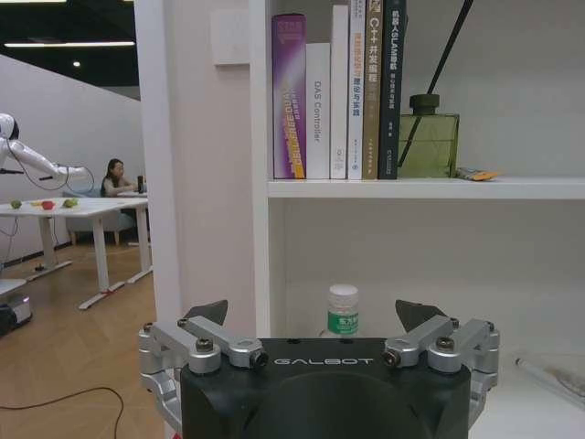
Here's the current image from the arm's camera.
Question: Measure the straight-line distance from point column 569, row 359 to point column 98, row 232.
(A) 2.98 m
(B) 6.60 m
(C) 4.44 m
Answer: (A)

Question: Point column 28, row 112 — depth?
(A) 2.10 m
(B) 3.76 m
Answer: (B)

Question: the depth at point column 35, row 77?
(A) 1.90 m
(B) 3.85 m
Answer: (B)

Question: What's the 3D distance point column 35, row 77 to point column 77, row 269?
(A) 1.12 m
(B) 2.15 m
Answer: (B)

Question: For my depth test, please say which of point column 569, row 359 and point column 98, row 232 is the farther object.
(A) point column 98, row 232
(B) point column 569, row 359
Answer: (A)

Question: Camera-to-point column 554, row 38 range?
(A) 0.32 m
(B) 1.10 m
(C) 0.17 m
(D) 0.59 m
Answer: (D)

Question: Tell me the distance from the viewpoint to point column 77, row 269.
(A) 3.62 m
(B) 1.94 m
(C) 1.04 m
(D) 0.56 m
Answer: (A)

Question: What's the distance between point column 28, row 112 and point column 548, row 249?
(A) 9.65 m
(B) 2.27 m
(C) 4.68 m
Answer: (C)

